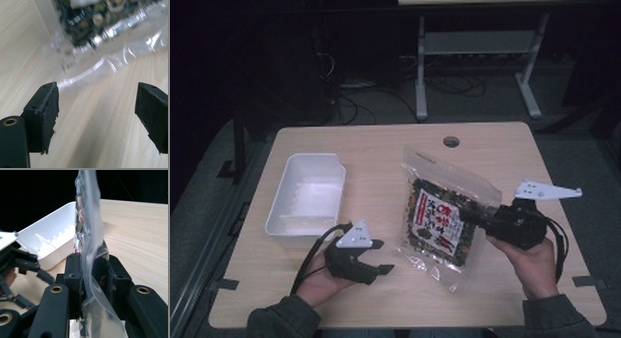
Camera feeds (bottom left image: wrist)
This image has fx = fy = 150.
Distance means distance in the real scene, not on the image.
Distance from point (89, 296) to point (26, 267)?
About 23.2 centimetres.

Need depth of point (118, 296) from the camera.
About 8.0 centimetres.

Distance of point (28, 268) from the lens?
About 28.5 centimetres.

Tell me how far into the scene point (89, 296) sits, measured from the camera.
About 8.1 centimetres.

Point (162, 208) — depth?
About 47.5 centimetres.

